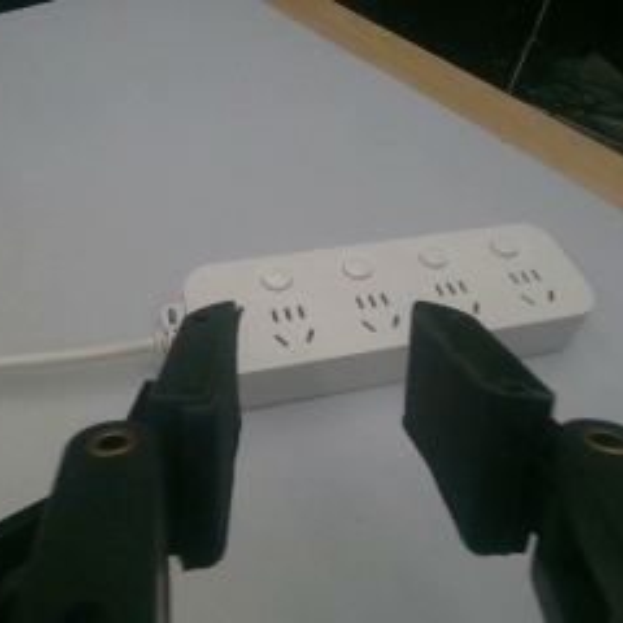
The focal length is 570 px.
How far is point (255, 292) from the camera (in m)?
0.271
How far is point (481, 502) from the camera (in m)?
0.077
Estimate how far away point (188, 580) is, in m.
0.217
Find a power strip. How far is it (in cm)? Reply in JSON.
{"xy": [325, 302], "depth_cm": 26.9}
